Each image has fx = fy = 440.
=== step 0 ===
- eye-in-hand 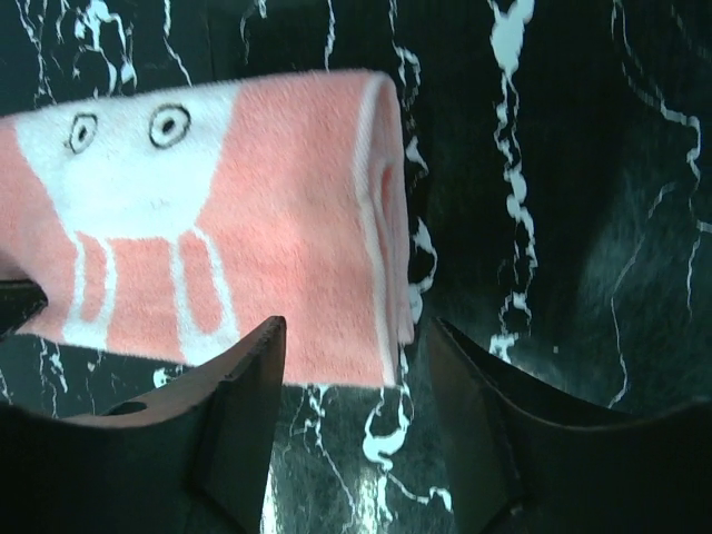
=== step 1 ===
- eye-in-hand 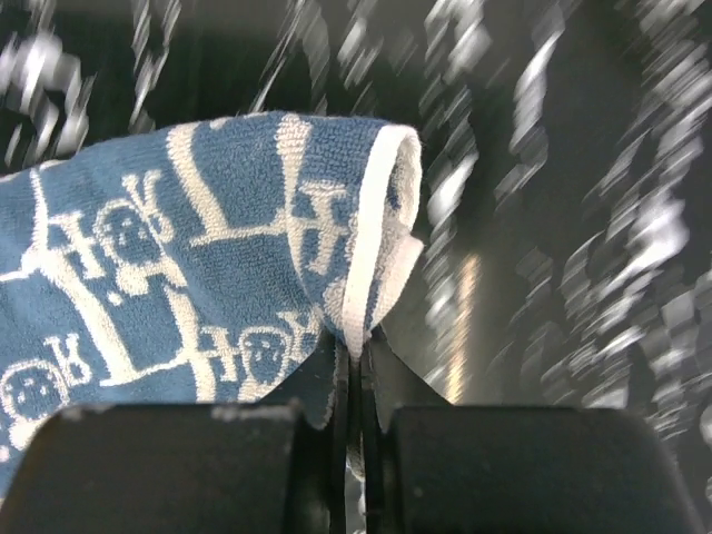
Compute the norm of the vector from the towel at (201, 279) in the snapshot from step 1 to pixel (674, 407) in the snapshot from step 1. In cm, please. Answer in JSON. {"value_cm": 28.1}
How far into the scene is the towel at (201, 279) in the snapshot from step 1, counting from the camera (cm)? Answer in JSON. {"value_cm": 15.8}
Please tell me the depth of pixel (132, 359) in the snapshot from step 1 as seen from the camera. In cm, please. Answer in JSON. {"value_cm": 18.3}
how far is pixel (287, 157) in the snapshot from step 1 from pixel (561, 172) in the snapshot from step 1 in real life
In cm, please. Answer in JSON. {"value_cm": 16.0}
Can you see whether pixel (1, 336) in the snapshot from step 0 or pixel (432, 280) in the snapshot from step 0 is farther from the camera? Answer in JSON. {"value": "pixel (1, 336) in the snapshot from step 0"}
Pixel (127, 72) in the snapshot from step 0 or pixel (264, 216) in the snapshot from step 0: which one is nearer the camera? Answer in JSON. {"value": "pixel (264, 216) in the snapshot from step 0"}
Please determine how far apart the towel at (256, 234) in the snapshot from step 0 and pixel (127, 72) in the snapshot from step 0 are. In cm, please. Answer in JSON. {"value_cm": 11.3}
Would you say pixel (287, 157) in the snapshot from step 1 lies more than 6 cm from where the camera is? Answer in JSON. {"value": true}
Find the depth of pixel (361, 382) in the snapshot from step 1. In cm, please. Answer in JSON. {"value_cm": 9.2}
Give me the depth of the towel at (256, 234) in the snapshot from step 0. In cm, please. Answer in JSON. {"value_cm": 17.2}
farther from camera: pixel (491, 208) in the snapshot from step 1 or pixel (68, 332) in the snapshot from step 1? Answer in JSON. {"value": "pixel (491, 208) in the snapshot from step 1"}
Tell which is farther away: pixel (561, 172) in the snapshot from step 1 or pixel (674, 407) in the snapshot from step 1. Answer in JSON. {"value": "pixel (674, 407) in the snapshot from step 1"}
